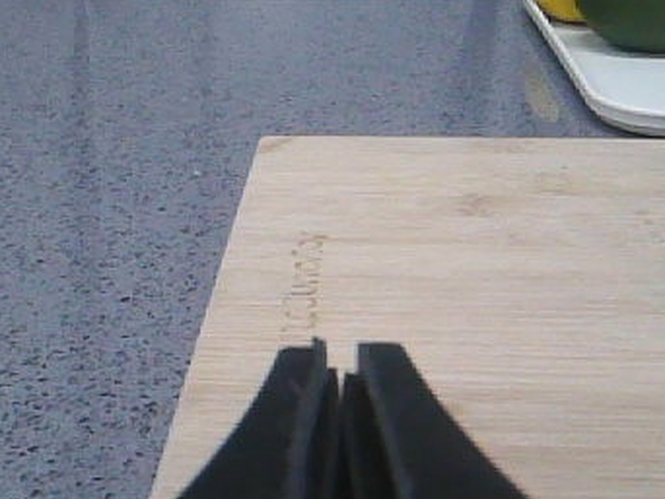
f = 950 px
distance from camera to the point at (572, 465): 21.3 centimeters
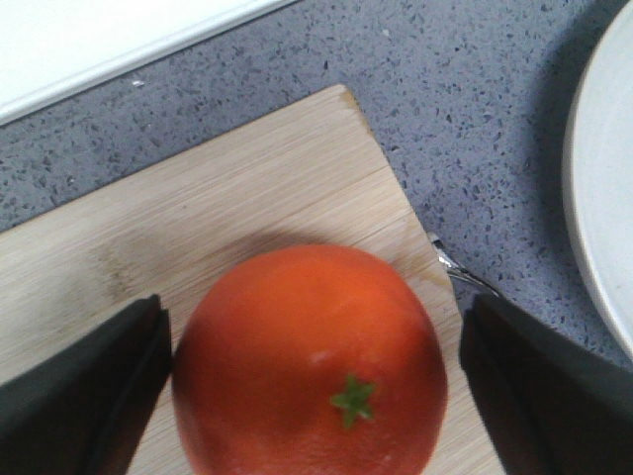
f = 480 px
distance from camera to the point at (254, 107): 18.0 centimeters
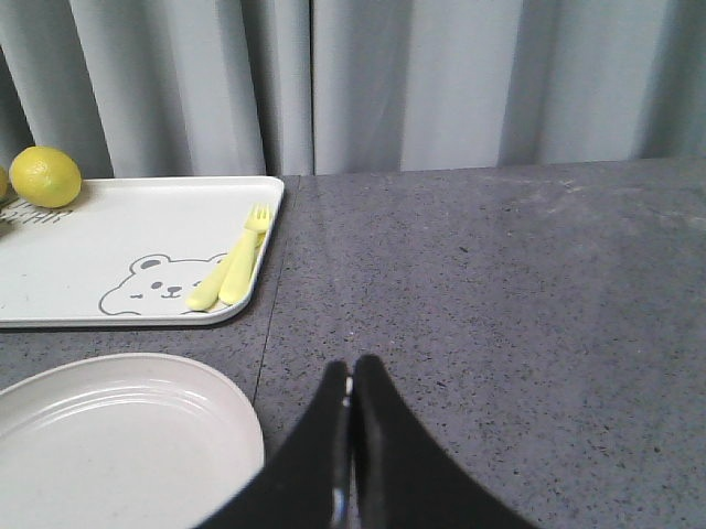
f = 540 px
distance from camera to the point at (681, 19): 60.6 centimeters
